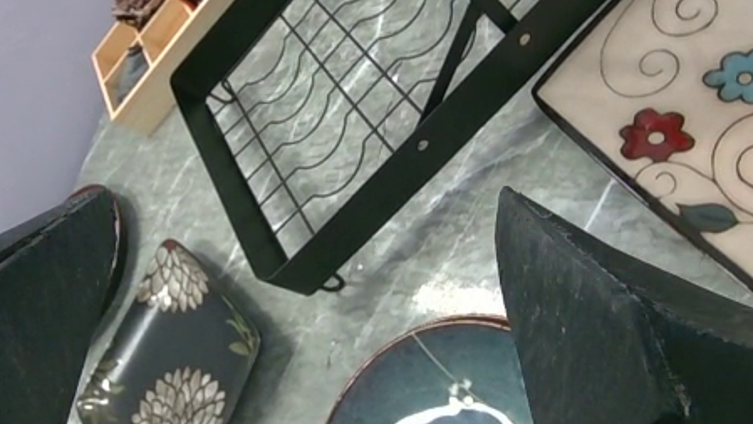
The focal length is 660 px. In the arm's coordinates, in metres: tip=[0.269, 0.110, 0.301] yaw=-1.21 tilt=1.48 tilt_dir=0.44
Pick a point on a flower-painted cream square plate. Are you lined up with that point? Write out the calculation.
Flower-painted cream square plate: pixel (705, 86)
Spot straight below the gripper: (681, 391)
Offset right in the picture ≈ 0.056 m
Offset up in the picture ≈ 0.163 m
Picture right, in the arm's axes = (cos(yaw), sin(yaw)) = (cos(-1.21), sin(-1.21)) = (0.353, -0.936)
Picture up, in the arm's axes = (-sin(yaw), cos(yaw)) = (0.936, 0.353)
Move = offset right × picture right + offset up × picture up = 0.056 × (0.353, -0.936) + 0.163 × (0.936, 0.353) = (0.172, 0.005) m
New position = tip + move = (0.269, 0.110) + (0.172, 0.005) = (0.441, 0.115) m
Distance to move = √(0.172² + 0.005²) = 0.172 m
Lined up (within 0.02 m)? 0.172 ≥ 0.02, so no
